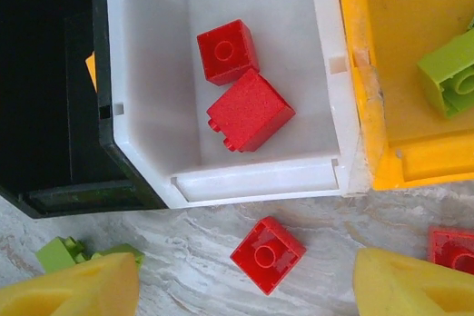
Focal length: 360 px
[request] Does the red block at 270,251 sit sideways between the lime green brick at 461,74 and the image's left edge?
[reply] Yes
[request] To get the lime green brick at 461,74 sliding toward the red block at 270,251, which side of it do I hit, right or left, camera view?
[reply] Right
